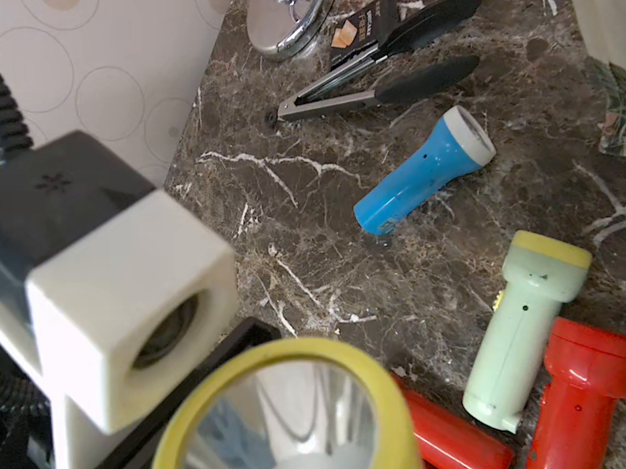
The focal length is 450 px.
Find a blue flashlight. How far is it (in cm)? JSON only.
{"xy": [455, 151], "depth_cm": 33.6}
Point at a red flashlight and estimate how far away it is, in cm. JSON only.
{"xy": [459, 448], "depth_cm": 30.4}
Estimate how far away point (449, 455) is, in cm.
30.8
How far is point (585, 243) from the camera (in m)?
0.302
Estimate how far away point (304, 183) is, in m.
0.502
